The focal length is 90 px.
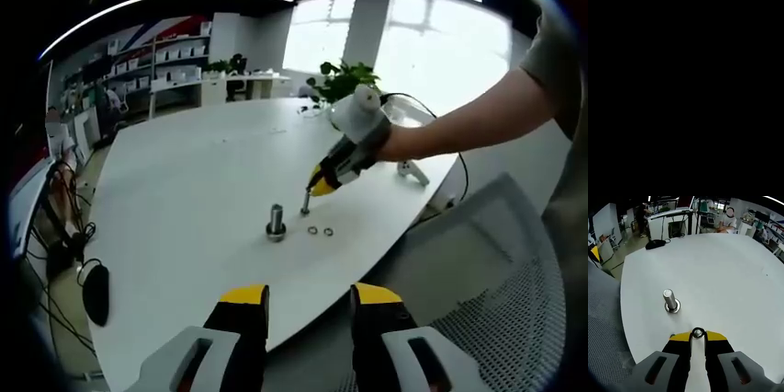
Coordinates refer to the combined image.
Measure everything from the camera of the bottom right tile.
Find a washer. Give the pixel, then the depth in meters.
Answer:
[698,333], 0.125 meters

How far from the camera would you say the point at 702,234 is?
0.497 meters

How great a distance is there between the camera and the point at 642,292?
9.52 inches

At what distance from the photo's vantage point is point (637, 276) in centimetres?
28.0

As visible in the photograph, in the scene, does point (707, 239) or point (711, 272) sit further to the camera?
point (707, 239)

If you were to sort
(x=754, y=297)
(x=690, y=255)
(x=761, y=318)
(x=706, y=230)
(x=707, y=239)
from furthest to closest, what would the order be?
1. (x=706, y=230)
2. (x=707, y=239)
3. (x=690, y=255)
4. (x=754, y=297)
5. (x=761, y=318)

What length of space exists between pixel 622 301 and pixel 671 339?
0.780ft

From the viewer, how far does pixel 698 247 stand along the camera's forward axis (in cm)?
37.6

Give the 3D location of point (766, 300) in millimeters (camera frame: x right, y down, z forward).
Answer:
(285, 23, 208)

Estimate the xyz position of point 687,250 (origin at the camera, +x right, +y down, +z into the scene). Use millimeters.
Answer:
(3, -198, 359)

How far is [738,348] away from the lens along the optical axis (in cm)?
14.7

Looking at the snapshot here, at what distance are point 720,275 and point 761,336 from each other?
0.237m

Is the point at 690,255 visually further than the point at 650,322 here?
Yes

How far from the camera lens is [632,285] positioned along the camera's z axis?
10.22 inches

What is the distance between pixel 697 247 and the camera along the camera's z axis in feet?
1.235

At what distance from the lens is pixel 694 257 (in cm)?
32.5

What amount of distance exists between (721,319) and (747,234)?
4.350 m

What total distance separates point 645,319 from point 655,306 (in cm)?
4.3
